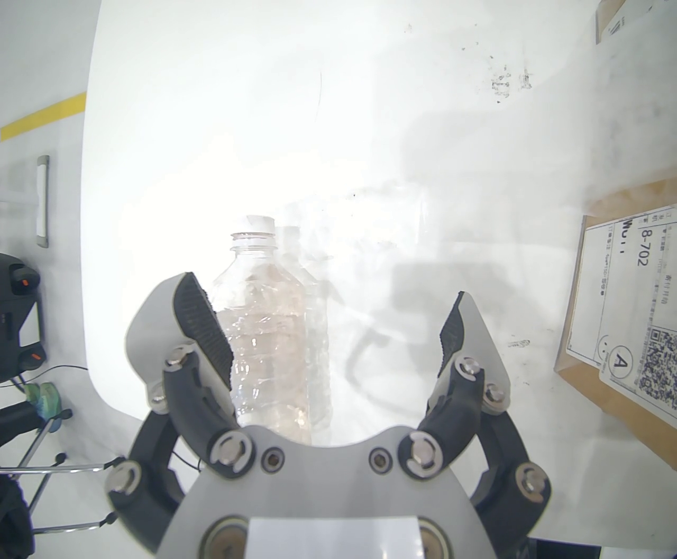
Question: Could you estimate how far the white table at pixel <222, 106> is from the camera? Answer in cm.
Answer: Close to 20.5 cm.

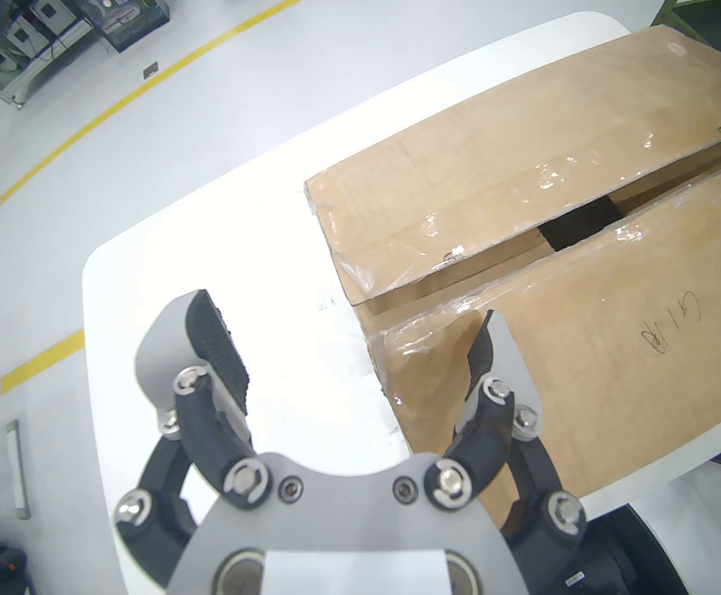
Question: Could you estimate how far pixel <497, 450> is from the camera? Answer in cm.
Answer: Close to 7.0 cm.

